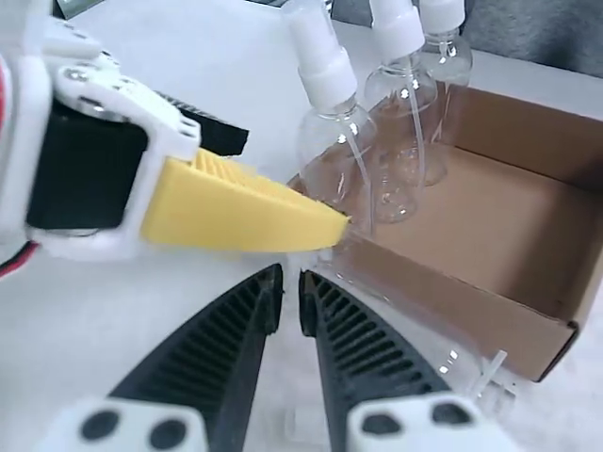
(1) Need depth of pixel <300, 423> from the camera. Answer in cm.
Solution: 21.8 cm.
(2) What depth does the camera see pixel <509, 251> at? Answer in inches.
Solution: 11.5 in.
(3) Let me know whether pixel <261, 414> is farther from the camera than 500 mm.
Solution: Nope.
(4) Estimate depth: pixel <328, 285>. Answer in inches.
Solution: 5.0 in.
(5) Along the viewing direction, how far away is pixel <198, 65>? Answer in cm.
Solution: 53.1 cm.
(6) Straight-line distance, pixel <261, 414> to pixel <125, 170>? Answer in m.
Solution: 0.156 m.
